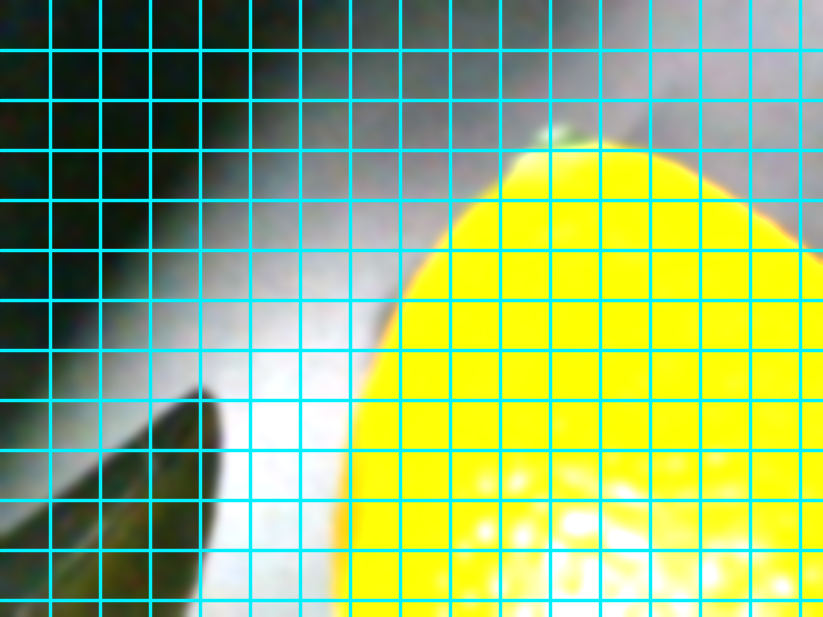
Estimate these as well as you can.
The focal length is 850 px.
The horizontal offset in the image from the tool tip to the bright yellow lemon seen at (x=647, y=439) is 0.3 cm to the right.
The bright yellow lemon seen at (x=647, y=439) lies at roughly 6.3 cm from the camera.
